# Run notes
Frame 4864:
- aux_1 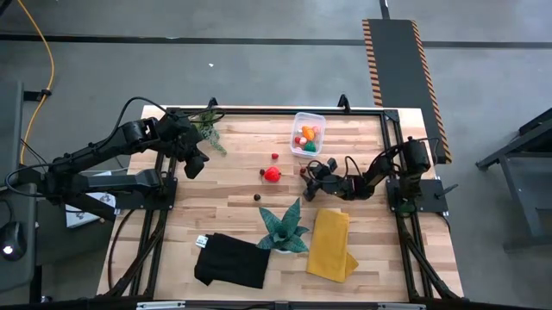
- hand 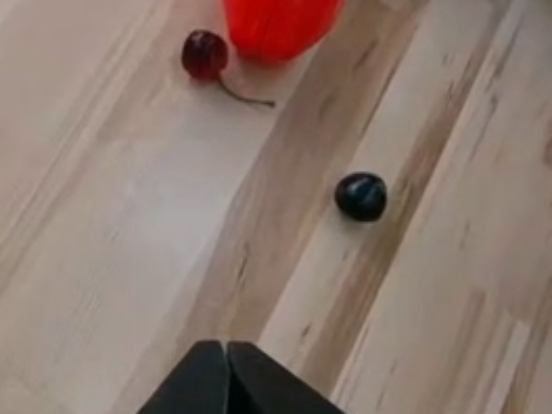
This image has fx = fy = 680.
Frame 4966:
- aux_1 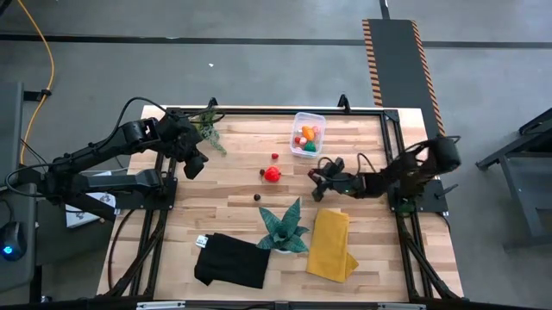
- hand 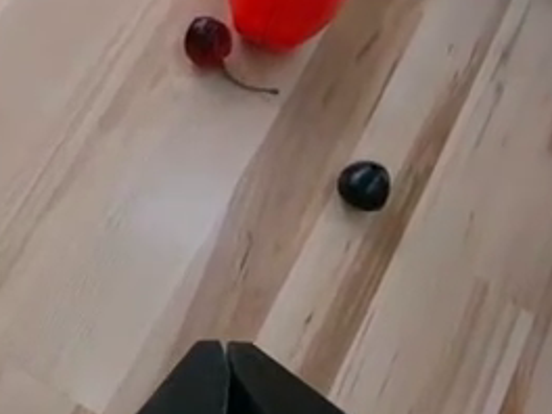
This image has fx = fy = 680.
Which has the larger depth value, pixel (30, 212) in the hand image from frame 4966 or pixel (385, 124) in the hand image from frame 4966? pixel (385, 124) in the hand image from frame 4966
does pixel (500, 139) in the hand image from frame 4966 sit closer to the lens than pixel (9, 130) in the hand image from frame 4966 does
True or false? false
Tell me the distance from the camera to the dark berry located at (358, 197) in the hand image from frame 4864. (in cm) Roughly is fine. approx. 34 centimeters
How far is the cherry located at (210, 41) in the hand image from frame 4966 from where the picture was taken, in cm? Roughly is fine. approx. 32 centimeters
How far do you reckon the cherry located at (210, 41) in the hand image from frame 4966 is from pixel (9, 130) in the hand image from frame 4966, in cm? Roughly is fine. approx. 10 centimeters
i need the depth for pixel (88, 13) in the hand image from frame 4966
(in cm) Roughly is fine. approx. 32 centimeters
